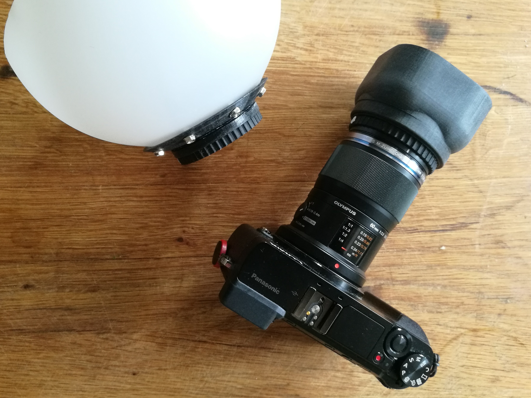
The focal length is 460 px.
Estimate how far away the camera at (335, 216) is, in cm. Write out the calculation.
Opposite edges: (447, 61), (313, 338)
Actual span: about 17.8 cm
Span in pixels = sqrt((447 - 313)^2 + (338 - 61)^2) = 308 px
Distance from the camera = focal length * actual span / span in pixels = 460 * 17.8 / 308 = 26.6 cm
